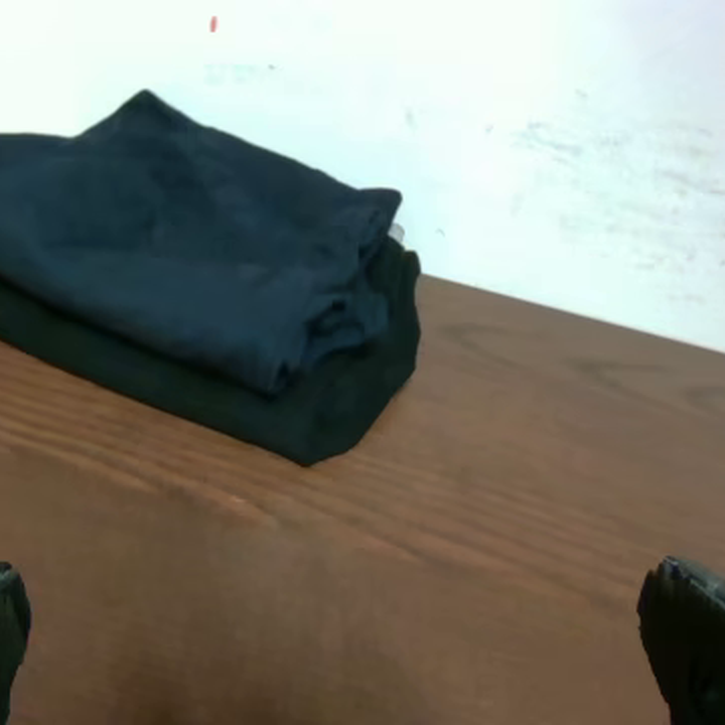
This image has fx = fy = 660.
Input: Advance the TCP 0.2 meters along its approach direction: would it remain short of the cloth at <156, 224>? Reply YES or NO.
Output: YES.
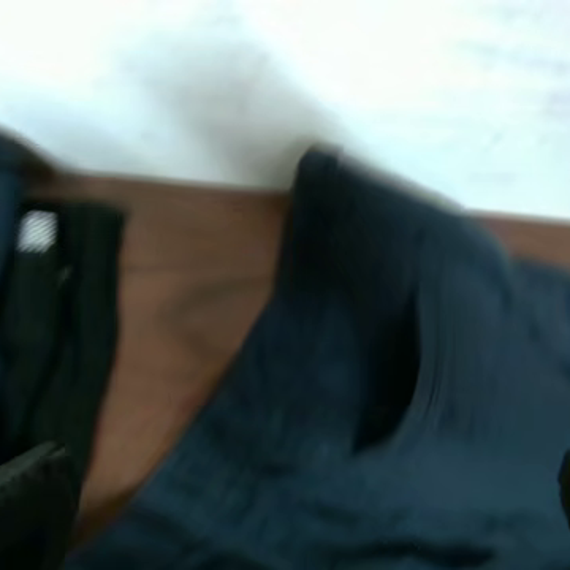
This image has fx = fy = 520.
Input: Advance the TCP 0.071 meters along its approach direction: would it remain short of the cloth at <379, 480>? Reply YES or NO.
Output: YES.
